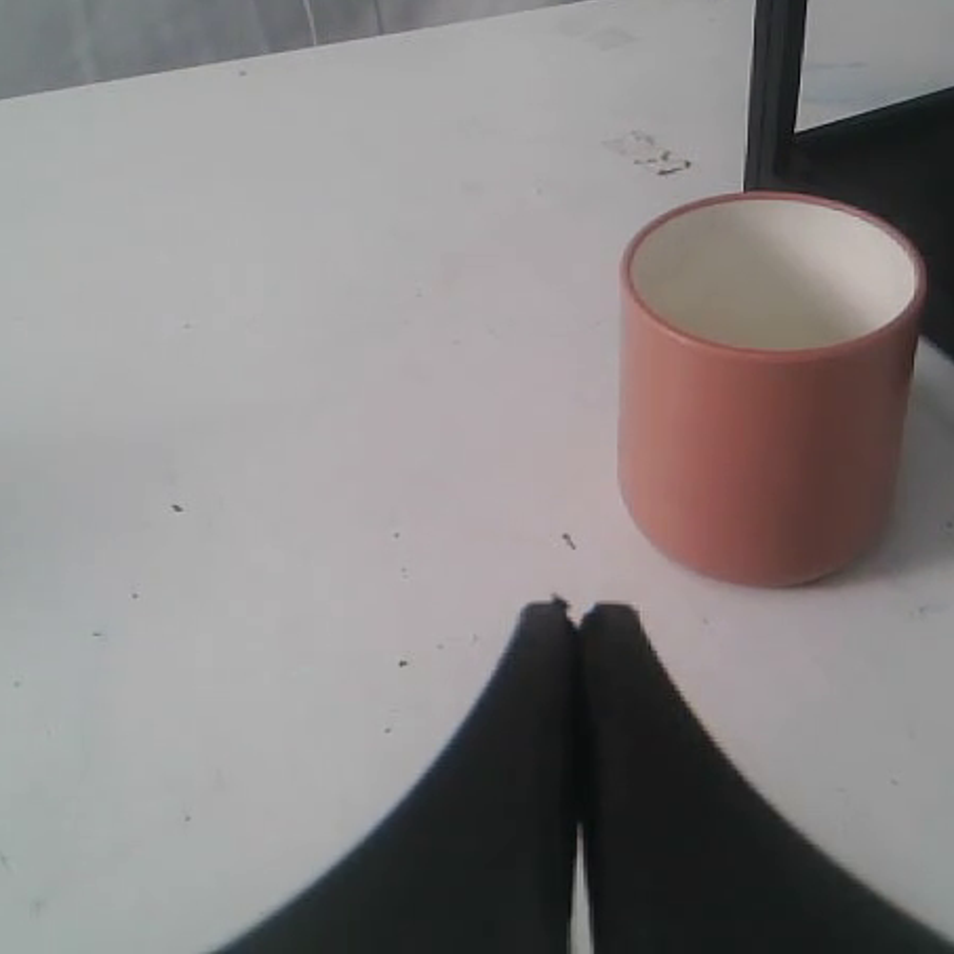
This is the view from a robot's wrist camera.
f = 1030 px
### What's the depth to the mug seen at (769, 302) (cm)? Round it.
33 centimetres

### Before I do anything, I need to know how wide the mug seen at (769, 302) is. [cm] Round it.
8 centimetres

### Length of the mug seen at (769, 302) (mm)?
114 millimetres

